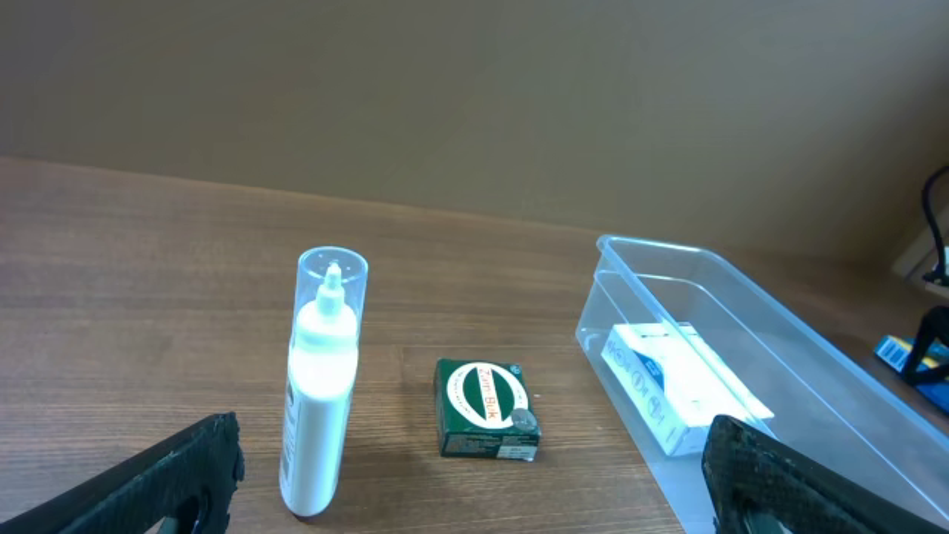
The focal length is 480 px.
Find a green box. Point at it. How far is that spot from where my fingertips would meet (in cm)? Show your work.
Where the fingertips would meet: pixel (470, 438), depth ≈ 9.5 cm
Green box: pixel (490, 429), depth ≈ 29.9 cm
Ahead = object depth - fingertip depth = 29.9 - 9.5 = 20.4 cm
Right of the fingertips ≈ 1.0 cm
Down from the fingertips ≈ 6.6 cm
Straight-line distance = √(ahead² + right² + down²) = √(20.4² + 1.0² + 6.6²) = 21.5 cm
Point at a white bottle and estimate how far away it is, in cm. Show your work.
Pixel: (334, 269)
Edge pixels: (287, 378), (352, 385)
Span in pixels = √((352 - 287)² + (385 - 378)²) = 65 px
Real span ≈ 2.8 cm
Depth = focal length · real span / span in pixels = 480 · 2.8 / 65 = 20.7 cm
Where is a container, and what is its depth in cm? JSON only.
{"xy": [668, 284], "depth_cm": 44.9}
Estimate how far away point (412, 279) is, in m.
0.472
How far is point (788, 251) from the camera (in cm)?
80.6
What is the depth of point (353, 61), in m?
0.511
